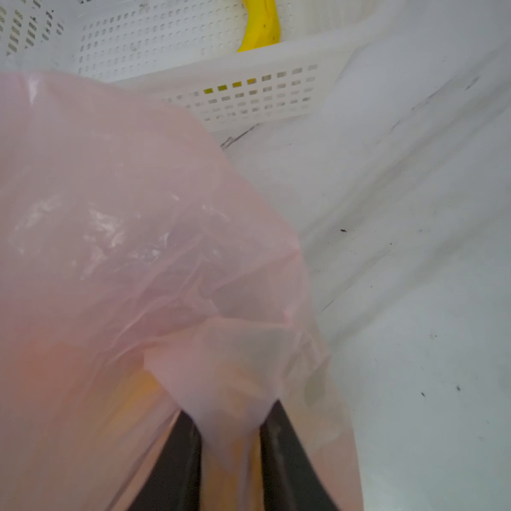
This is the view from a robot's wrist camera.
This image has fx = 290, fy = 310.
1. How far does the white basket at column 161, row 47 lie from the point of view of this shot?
Roughly 31.7 cm.
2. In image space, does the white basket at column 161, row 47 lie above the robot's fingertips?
Yes.
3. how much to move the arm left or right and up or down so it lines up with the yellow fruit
You'd go 2.7 cm right and 13.3 cm up.
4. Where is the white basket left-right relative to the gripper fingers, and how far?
Around 7.9 cm left.
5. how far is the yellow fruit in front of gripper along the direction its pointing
24.4 cm ahead.
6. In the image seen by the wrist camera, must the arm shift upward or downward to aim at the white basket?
Should be up.
